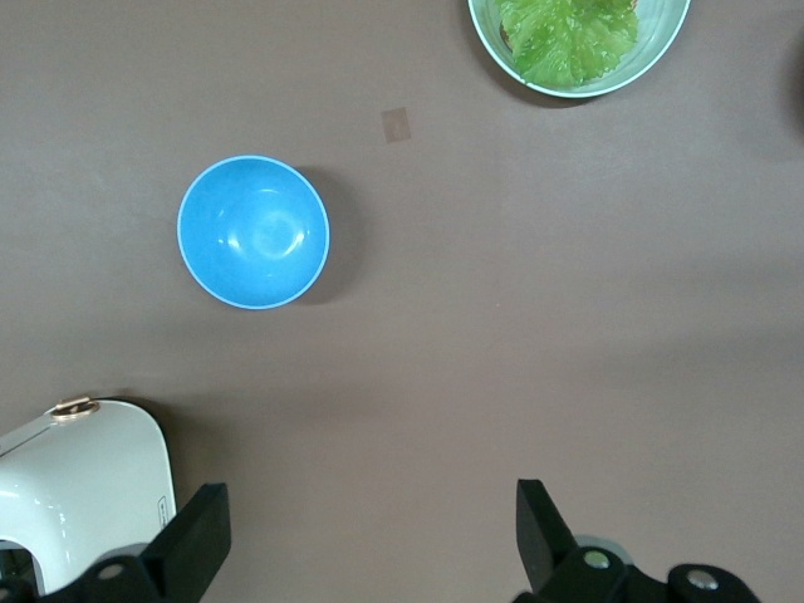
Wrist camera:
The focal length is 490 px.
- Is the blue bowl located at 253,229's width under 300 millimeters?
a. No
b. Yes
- b. Yes
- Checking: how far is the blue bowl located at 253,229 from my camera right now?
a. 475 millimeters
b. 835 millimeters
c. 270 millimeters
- a. 475 millimeters
